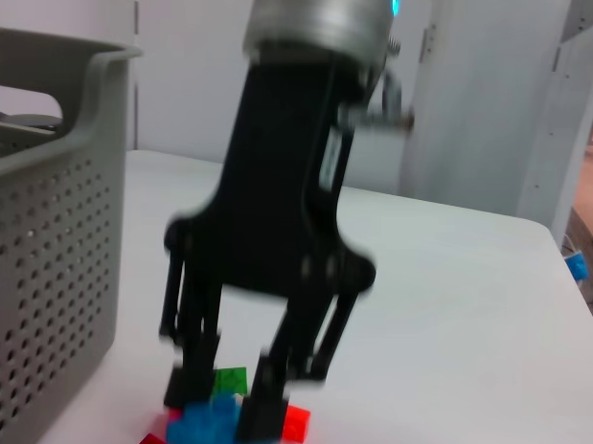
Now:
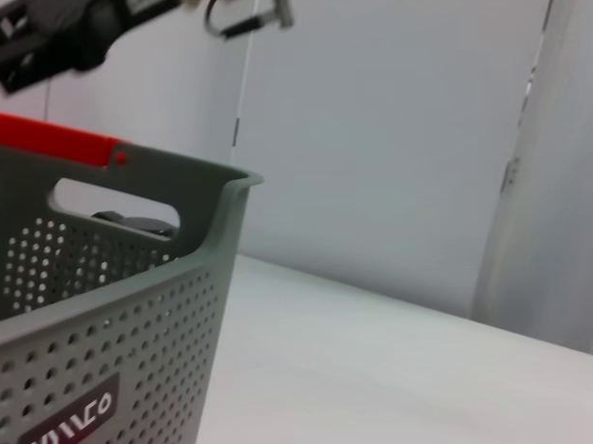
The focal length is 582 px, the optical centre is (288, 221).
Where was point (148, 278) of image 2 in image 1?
[3, 163]
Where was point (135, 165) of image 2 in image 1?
[2, 51]
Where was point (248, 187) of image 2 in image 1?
[125, 60]
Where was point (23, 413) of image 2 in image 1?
out of view
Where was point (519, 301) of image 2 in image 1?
[442, 172]
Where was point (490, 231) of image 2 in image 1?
[411, 104]
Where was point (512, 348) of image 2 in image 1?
[434, 217]
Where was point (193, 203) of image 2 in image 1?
[74, 89]
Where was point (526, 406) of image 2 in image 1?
[446, 267]
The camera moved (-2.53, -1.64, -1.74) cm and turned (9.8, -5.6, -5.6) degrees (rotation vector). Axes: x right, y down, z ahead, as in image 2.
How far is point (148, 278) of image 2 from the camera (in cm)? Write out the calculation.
In image 1: (3, 163)
Lens distortion: small
With the camera's turn undone = (3, 163) rotated by (-9.8, 5.6, 5.6) degrees = (74, 239)
Disparity in x = 74 - 148 = -74 px
Pixels from centre = 74 - 288 = -214 px
Depth = (focal length * move right - pixels from centre * move ahead) / disparity = (582 * (-2.53) - (-214) * (-1.74)) / (-74) = (-1472.46 - 372.36) / (-74) = -1844.82 / (-74) = 24.9 cm
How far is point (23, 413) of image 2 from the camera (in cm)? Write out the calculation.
In image 1: out of view, so can't triangulate
Depth ≈ 20.5 cm
